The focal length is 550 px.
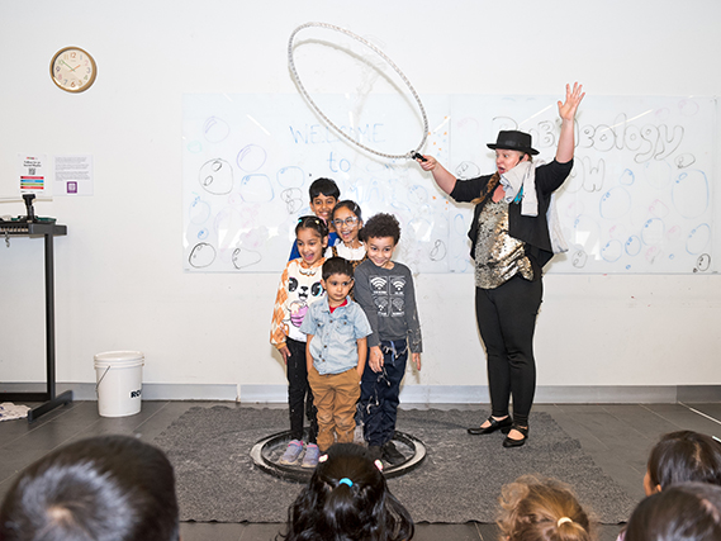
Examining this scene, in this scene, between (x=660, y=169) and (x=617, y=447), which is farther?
(x=660, y=169)

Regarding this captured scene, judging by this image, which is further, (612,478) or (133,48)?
(133,48)

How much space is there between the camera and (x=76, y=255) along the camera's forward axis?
3684 millimetres

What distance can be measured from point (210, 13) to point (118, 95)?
0.80 meters

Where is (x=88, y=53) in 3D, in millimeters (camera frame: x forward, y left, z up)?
(3611, 1763, 1402)

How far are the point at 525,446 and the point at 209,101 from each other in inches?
110

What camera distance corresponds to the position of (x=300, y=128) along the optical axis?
359 centimetres

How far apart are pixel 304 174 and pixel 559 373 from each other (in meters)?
2.13

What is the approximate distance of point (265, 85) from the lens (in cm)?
360

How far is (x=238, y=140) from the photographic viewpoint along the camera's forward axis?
11.8 feet

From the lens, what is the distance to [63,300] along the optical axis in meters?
3.71

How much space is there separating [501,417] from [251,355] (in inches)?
64.6

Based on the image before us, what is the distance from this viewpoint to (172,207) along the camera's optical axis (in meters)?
3.65

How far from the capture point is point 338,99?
3576mm

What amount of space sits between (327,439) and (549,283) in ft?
6.45

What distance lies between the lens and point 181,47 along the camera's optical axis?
3593 millimetres

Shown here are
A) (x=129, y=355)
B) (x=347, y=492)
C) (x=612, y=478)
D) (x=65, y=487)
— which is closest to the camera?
(x=65, y=487)

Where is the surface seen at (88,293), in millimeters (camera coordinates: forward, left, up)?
(3695, 1804, -151)

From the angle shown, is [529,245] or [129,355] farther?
[129,355]

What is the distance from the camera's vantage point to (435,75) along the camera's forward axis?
3.58 metres

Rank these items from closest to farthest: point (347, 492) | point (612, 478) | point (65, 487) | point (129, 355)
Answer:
point (65, 487) → point (347, 492) → point (612, 478) → point (129, 355)

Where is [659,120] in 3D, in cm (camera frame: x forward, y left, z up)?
(360, -195, 98)

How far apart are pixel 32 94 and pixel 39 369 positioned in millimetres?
1804
